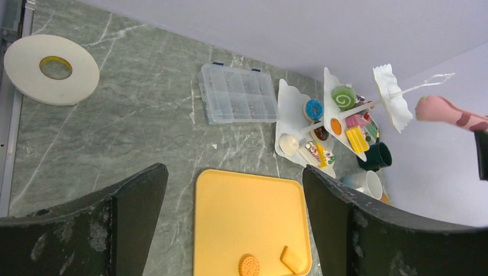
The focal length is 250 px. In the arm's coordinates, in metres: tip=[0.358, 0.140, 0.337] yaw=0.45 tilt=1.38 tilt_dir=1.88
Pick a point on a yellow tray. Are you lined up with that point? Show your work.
Yellow tray: pixel (250, 206)
Spot straight below the gripper: (122, 221)
Error right in the picture: about 0.253 m
Error up in the picture: about 0.052 m
Picture right, in the arm's axes = (cos(yaw), sin(yaw)) = (cos(0.45), sin(0.45)) = (0.900, 0.435)
Picture up, in the arm's axes = (-sin(yaw), cos(yaw)) = (-0.435, 0.900)
Move = error right * picture right + error up * picture up = 0.253 * (0.900, 0.435) + 0.052 * (-0.435, 0.900) = (0.205, 0.157) m
Goal = tip + move = (0.358, 0.140) + (0.205, 0.157) = (0.563, 0.297) m
Distance to move = sqrt(0.205^2 + 0.157^2) = 0.258 m
Lined up (within 0.02 m)? 0.258 >= 0.02, so no
